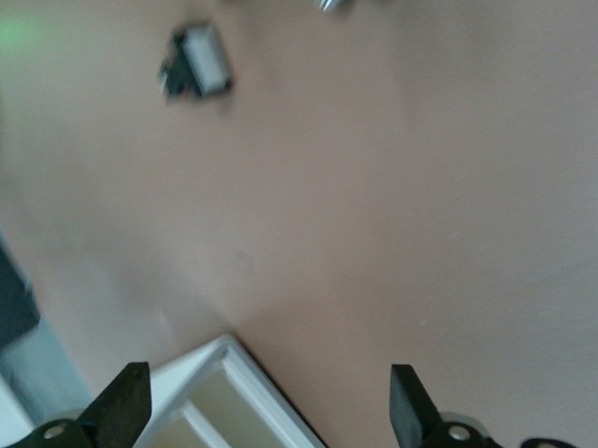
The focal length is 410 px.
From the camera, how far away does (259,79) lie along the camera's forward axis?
0.31 metres

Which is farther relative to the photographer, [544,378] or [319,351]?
[319,351]

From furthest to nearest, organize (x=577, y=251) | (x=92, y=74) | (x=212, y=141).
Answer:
(x=92, y=74) → (x=212, y=141) → (x=577, y=251)

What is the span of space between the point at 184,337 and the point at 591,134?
0.47 meters

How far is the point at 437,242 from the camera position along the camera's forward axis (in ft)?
0.97

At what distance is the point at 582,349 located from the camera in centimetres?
27.8

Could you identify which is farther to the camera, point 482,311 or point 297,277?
point 297,277

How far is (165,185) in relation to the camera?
0.41m

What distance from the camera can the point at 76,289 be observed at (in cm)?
60.4

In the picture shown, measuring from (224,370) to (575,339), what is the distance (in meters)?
0.33

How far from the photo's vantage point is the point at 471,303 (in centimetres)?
30.4

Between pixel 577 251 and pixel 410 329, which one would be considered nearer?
pixel 577 251

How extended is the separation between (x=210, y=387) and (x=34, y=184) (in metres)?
0.36

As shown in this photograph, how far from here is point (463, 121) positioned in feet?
0.83

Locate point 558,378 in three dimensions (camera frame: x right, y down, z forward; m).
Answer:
(0.190, 0.113, 0.295)

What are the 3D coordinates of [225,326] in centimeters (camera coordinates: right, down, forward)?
(-8.4, 11.8, 46.4)

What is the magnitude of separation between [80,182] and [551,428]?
1.734ft

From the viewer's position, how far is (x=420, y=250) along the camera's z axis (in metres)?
0.30

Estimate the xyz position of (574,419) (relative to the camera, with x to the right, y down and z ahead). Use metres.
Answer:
(0.207, 0.147, 0.303)

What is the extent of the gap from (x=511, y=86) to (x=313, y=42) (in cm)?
12.7

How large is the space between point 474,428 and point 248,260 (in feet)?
1.01

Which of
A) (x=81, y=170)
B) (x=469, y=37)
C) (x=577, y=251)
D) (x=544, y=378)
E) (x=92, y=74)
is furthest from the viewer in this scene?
(x=81, y=170)

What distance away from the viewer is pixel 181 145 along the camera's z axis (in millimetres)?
375
